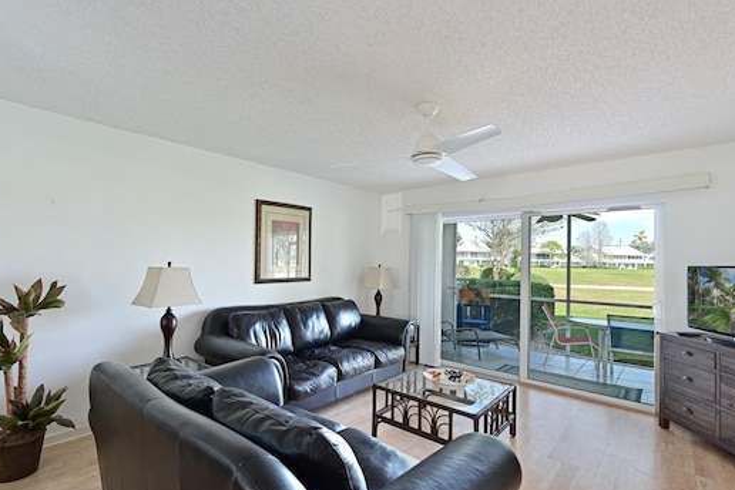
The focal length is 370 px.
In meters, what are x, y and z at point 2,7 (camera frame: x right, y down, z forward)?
(-1.52, -0.98, 1.43)

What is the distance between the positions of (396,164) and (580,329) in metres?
2.61

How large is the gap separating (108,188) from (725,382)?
4656 millimetres

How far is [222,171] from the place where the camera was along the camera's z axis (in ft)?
11.4

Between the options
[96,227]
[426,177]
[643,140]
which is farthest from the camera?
[426,177]

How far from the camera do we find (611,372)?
12.8 feet

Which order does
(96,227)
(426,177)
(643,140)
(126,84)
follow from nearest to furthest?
(126,84), (96,227), (643,140), (426,177)

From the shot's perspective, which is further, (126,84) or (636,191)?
(636,191)

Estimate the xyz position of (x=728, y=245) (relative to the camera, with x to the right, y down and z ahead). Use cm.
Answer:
(289, 1, 318)

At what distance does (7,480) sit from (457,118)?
3.59 metres

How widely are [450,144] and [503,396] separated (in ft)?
5.69

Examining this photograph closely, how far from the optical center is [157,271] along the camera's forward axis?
2524mm

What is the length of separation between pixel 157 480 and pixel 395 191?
4488 millimetres

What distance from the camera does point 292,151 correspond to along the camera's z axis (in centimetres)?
335

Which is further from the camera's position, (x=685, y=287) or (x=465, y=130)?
(x=685, y=287)

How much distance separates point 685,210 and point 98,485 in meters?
4.85

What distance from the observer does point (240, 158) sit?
359 centimetres

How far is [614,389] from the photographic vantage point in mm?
3779

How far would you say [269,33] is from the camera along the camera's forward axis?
164 centimetres

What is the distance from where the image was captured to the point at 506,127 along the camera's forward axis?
2801 millimetres

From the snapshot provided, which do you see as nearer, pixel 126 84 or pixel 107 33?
pixel 107 33

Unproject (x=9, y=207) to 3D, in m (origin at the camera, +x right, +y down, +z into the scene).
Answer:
(-2.38, -0.25, 2.26)

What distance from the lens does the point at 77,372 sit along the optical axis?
8.20ft
